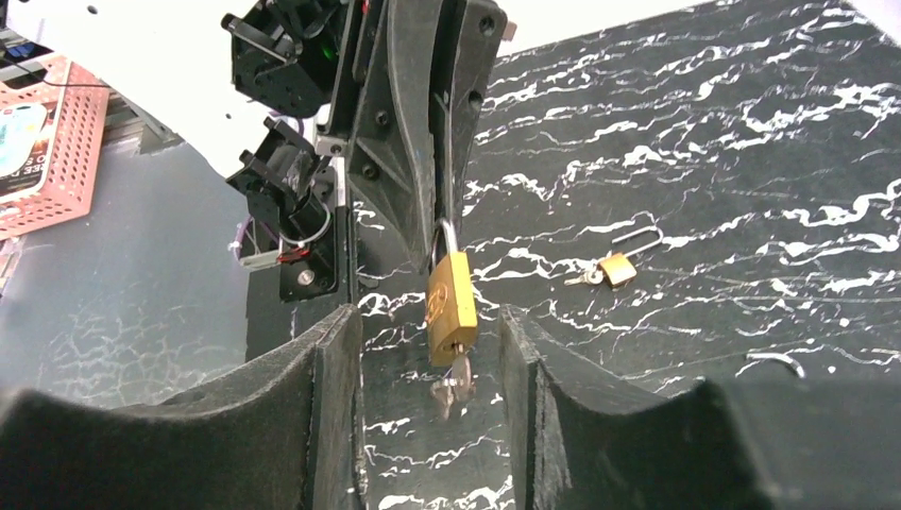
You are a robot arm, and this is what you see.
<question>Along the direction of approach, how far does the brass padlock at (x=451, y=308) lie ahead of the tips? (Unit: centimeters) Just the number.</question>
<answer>1.0</answer>
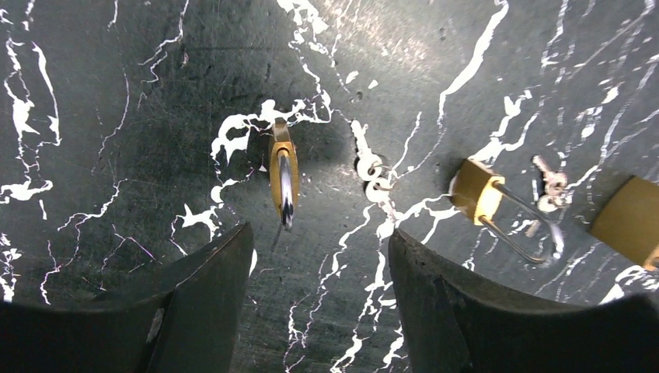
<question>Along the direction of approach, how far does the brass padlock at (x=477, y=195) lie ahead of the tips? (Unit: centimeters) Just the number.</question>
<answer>3.1</answer>
